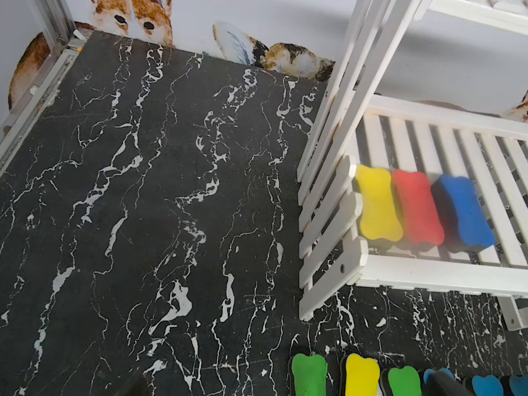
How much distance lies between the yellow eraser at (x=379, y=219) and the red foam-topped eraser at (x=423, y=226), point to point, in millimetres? Just about 39 millimetres.
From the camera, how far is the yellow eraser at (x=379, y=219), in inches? Somewhere near 9.5 inches.
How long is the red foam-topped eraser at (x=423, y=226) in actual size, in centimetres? Roughly 6.6 centimetres at its longest.
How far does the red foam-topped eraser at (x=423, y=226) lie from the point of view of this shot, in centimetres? Looks like 24.5 centimetres.
